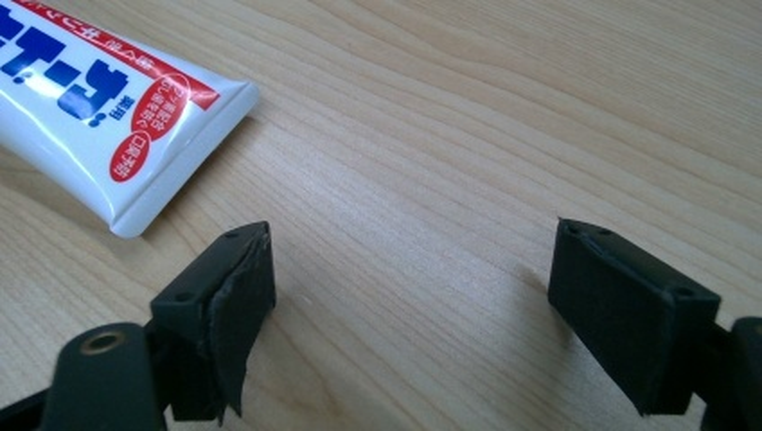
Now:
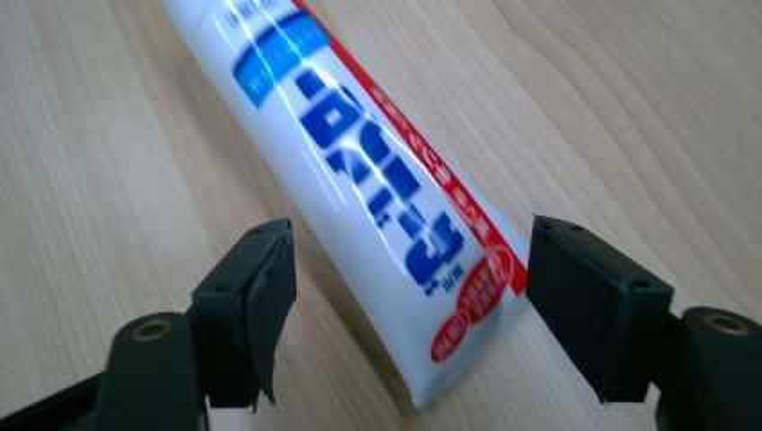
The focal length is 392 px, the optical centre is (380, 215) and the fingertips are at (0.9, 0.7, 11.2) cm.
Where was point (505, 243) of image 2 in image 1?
[177, 70]
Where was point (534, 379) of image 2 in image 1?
[269, 187]
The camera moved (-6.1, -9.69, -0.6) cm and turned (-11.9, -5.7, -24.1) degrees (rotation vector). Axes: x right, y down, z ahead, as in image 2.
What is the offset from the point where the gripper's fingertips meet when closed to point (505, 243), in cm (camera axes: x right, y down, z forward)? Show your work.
In image 1: (177, 70)
Lens distortion: small
Without the rotation = (177, 70) rotated by (11.9, 5.7, 24.1) degrees = (301, -94)
Disparity in y = -94 - 243 = -337 px
Pixels from centre = -94 - 215 = -309 px
Depth = (focal length * move down - pixels from centre * move ahead) / disparity = (392 * (-9.69) - (-309) * (-0.6)) / (-337) = (-3798.48 - 185.4) / (-337) = -3983.88 / (-337) = 11.8 cm
Right of the camera = (x - centre x) * depth / focal length = (505 - 380) * 11.8 / 392 = 3.8 cm
Down from the camera = (y - centre y) * depth / focal length = (243 - 215) * 11.8 / 392 = 0.8 cm
Offset = (right, down, depth) - fingertips = (3.8, 0.8, 11.8) - (0.9, 0.7, 11.2) = (2.9, 0.1, 0.6) cm
Would closing now pinch that exact spot? maybe
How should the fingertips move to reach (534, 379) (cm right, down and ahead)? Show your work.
In image 1: (269, 187)
Lens distortion: small
Without the rotation = (269, 187) rotated by (11.9, 5.7, 24.1) degrees = (344, 70)
Disparity in y = 70 - 379 = -309 px
Pixels from centre = 70 - 215 = -145 px
Depth = (focal length * move down - pixels from centre * move ahead) / disparity = (392 * (-9.69) - (-145) * (-0.6)) / (-309) = (-3798.48 - 87) / (-309) = -3885.48 / (-309) = 12.6 cm
Right of the camera = (x - centre x) * depth / focal length = (534 - 380) * 12.6 / 392 = 4.9 cm
Down from the camera = (y - centre y) * depth / focal length = (379 - 215) * 12.6 / 392 = 5.3 cm
Offset = (right, down, depth) - fingertips = (4.9, 5.3, 12.6) - (0.9, 0.7, 11.2) = (4.0, 4.6, 1.4) cm
Would closing now pinch that exact spot? no
